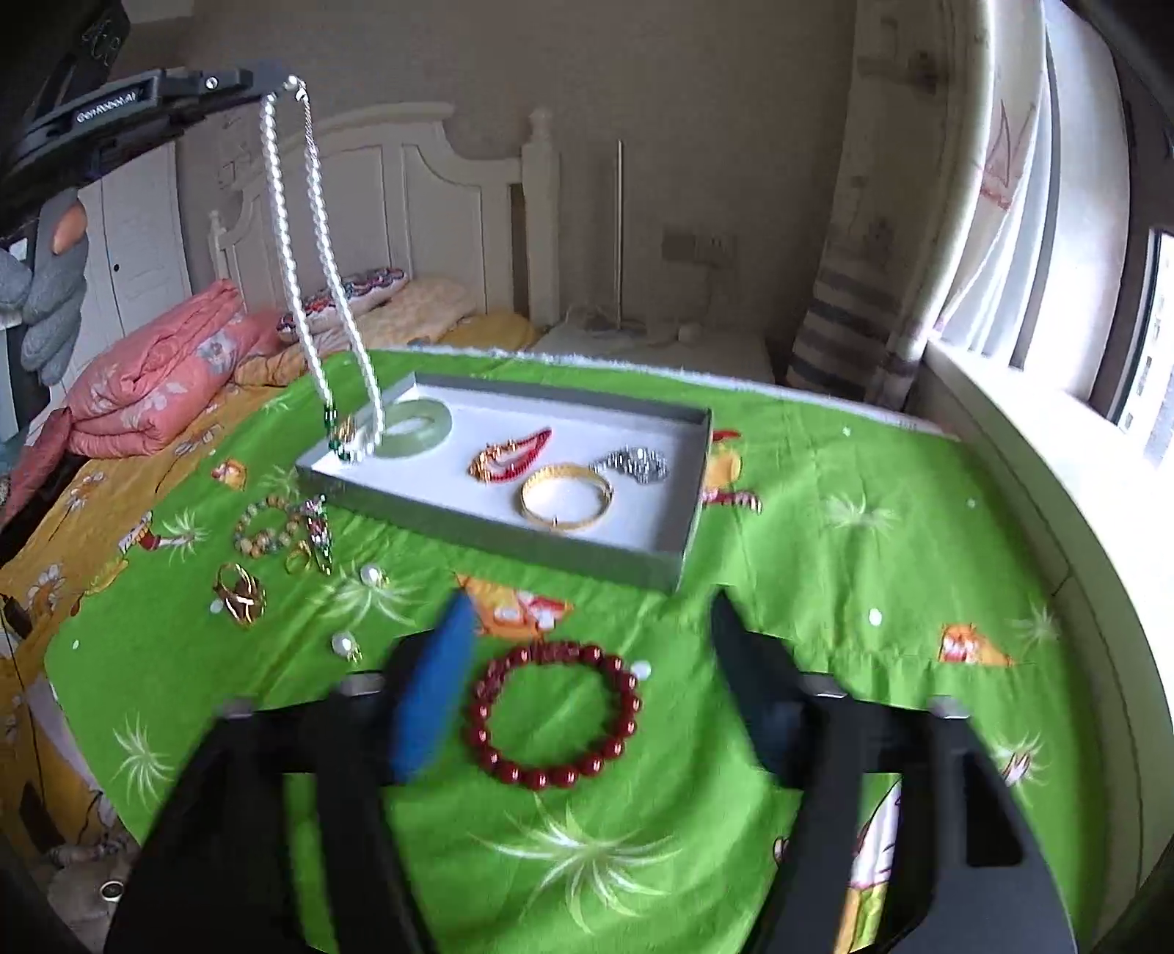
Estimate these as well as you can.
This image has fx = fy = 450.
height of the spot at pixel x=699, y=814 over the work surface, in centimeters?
0.0

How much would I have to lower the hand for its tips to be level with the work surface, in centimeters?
9.1

